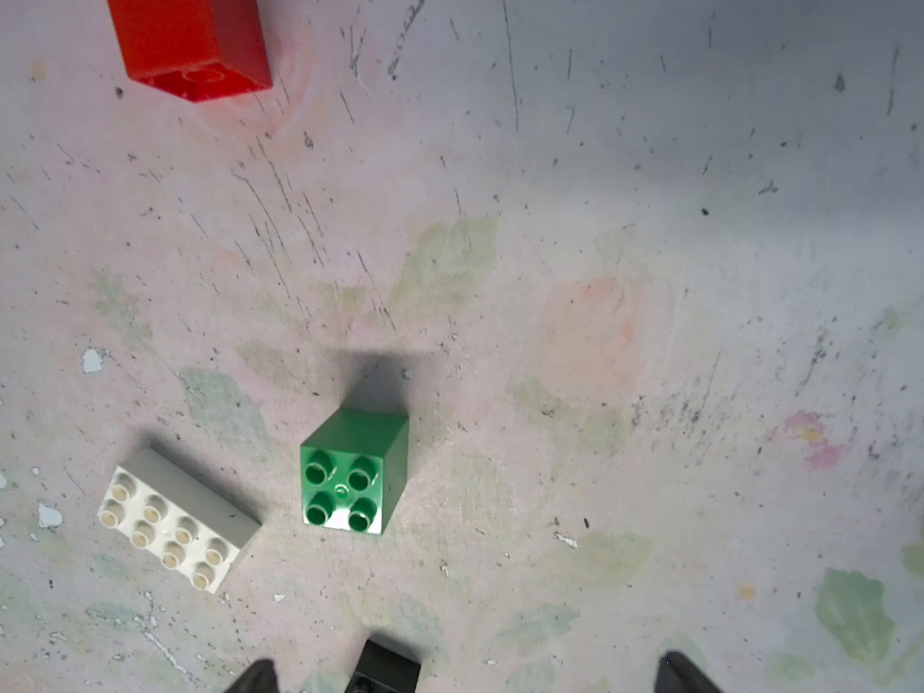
### If a horizontal line sweeps up the photo from its bottom edge, which would it touch first, the black brick seen at (381,688) or the green square brick seen at (353,472)?
the black brick

### In a top-to-bottom list of what's in the photo, would the green square brick seen at (353,472) be placed after the black brick seen at (381,688)?
no

